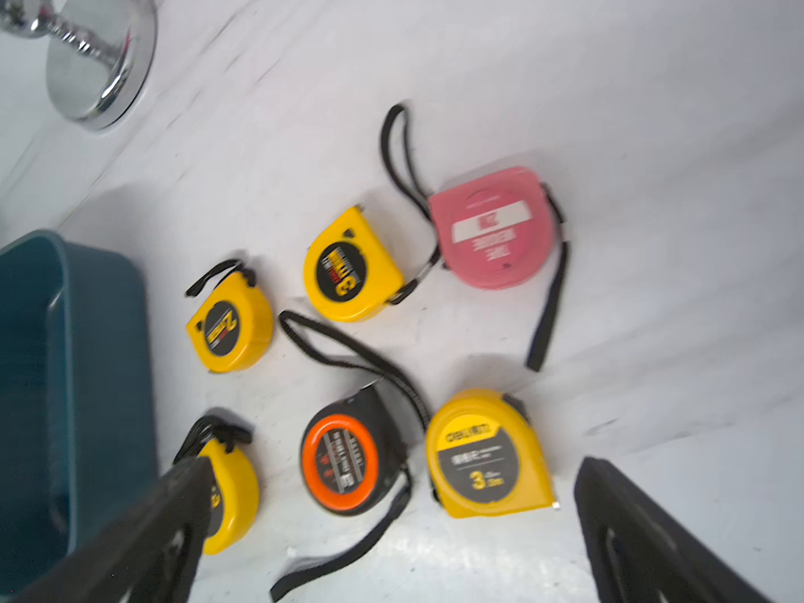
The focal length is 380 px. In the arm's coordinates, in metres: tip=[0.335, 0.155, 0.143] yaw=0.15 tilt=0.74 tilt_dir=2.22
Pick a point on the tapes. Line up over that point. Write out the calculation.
Tapes: pixel (490, 452)
Where the gripper would land: (479, 408)
Gap right in the picture ≈ 0.004 m
Gap up in the picture ≈ -0.019 m
Picture right, in the arm's axes = (cos(yaw), sin(yaw)) = (cos(0.15), sin(0.15)) = (0.989, 0.149)
Picture up, in the arm's axes = (-sin(yaw), cos(yaw)) = (-0.149, 0.989)
Move = gap right × picture right + gap up × picture up = 0.004 × (0.989, 0.149) + (-0.019) × (-0.149, 0.989) = (0.007, -0.018) m
Target = tip + move = (0.335, 0.155) + (0.007, -0.018) = (0.342, 0.137) m
Length of the move = √(0.007² + (-0.018)²) = 0.019 m
Lined up before the move (within 0.02 m)? 0.019 < 0.02, so yes
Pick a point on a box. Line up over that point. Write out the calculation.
Box: pixel (11, 393)
Where the gripper would land: (479, 408)
Gap right in the picture ≈ -0.420 m
Gap up in the picture ≈ -0.020 m, ignoring height (the point only appears above the landing spot because of the viewpoint)
Picture right, in the arm's axes = (cos(yaw), sin(yaw)) = (cos(0.15), sin(0.15)) = (0.989, 0.149)
Picture up, in the arm's axes = (-sin(yaw), cos(yaw)) = (-0.149, 0.989)
Move = gap right × picture right + gap up × picture up = -0.420 × (0.989, 0.149) + (-0.020) × (-0.149, 0.989) = (-0.412, -0.082) m
Target = tip + move = (0.335, 0.155) + (-0.412, -0.082) = (-0.077, 0.073) m
Length of the move = √((-0.412)² + (-0.082)²) = 0.420 m
Lined up before the move (within 0.02 m)? 0.420 ≥ 0.02, so no
